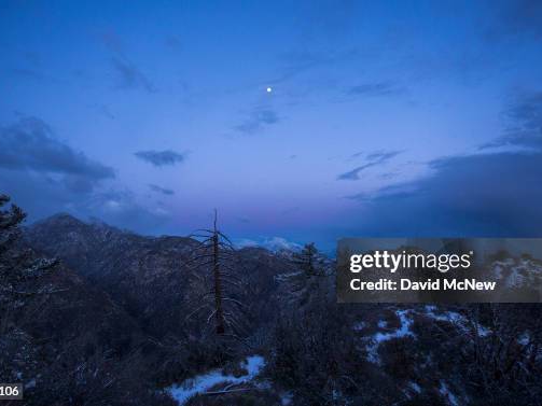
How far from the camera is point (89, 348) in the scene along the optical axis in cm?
786

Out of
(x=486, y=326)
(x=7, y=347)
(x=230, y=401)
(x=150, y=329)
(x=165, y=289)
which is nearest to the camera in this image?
(x=7, y=347)

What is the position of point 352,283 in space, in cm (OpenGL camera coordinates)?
(590, -586, -1898)

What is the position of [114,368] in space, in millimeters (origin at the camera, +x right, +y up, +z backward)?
(-3515, -3770, -6126)

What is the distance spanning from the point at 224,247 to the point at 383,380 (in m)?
8.42

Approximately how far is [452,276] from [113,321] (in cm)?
5537

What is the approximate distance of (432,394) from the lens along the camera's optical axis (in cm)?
955

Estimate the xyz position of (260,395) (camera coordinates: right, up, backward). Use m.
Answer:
(-0.31, -5.83, -8.03)

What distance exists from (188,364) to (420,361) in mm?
9735

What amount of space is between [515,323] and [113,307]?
63549mm

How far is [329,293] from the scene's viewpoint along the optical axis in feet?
57.2

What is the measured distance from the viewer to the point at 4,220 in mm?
17236

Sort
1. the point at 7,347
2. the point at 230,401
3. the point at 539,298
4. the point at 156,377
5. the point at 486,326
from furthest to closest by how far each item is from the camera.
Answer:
1. the point at 539,298
2. the point at 486,326
3. the point at 156,377
4. the point at 230,401
5. the point at 7,347

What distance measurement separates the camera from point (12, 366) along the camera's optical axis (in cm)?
482

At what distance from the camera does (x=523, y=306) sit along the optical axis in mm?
12512

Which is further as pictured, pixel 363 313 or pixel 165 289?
pixel 165 289

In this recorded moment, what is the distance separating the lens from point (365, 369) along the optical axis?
9255 mm

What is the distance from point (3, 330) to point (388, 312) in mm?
17038

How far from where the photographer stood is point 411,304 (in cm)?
1756

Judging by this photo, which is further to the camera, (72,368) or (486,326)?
(486,326)

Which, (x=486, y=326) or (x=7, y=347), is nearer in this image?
(x=7, y=347)

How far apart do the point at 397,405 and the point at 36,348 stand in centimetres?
990

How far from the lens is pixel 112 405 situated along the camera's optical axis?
17.5ft
